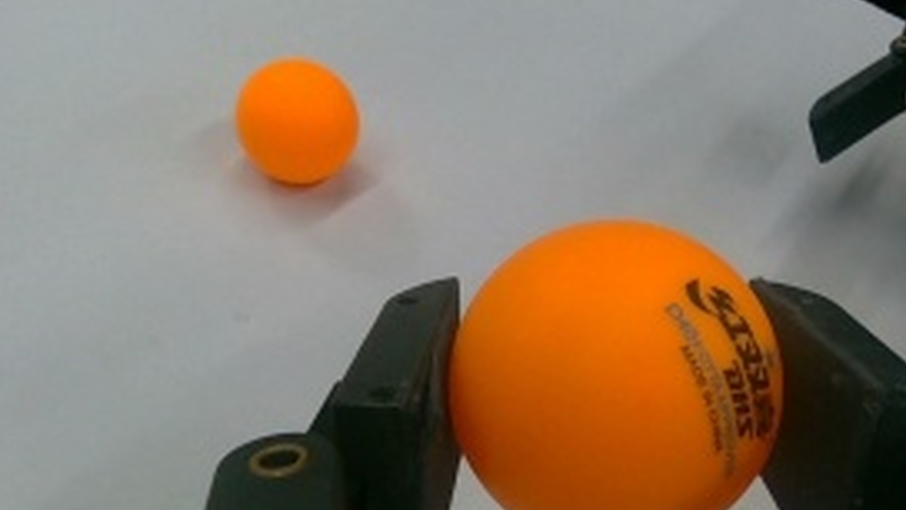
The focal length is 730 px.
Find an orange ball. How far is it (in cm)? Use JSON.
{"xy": [298, 108], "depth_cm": 22.9}
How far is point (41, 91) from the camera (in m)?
0.255
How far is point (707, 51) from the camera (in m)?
0.364
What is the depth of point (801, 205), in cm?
30.8
